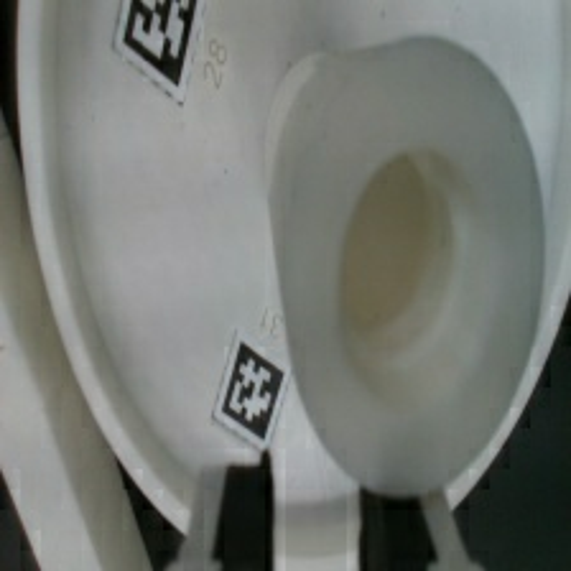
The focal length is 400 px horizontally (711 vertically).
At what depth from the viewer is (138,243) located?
163 mm

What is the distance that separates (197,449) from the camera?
18.2cm

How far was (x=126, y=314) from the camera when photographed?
0.550 feet

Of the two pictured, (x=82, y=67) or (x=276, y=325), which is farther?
(x=276, y=325)

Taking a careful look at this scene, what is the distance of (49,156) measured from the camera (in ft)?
0.50

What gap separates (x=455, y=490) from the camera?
0.621 feet

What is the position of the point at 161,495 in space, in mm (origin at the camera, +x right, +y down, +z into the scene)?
(-56, 53, 176)

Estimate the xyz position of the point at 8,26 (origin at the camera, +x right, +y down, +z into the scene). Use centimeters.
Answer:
(-10.1, -5.2, 14.5)

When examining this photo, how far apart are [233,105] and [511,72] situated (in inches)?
4.47

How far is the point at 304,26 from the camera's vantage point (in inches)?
6.10

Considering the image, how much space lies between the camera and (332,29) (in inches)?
6.15

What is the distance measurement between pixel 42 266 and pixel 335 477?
0.439 feet

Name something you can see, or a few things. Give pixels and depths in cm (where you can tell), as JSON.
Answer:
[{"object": "leg", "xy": [396, 256]}, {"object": "disc", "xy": [154, 230], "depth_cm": 16.3}]

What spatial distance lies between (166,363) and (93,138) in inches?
2.30

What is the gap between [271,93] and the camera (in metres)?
0.16

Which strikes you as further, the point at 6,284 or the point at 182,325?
the point at 182,325

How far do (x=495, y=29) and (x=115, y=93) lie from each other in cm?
14.9

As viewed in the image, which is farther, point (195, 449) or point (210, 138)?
point (195, 449)
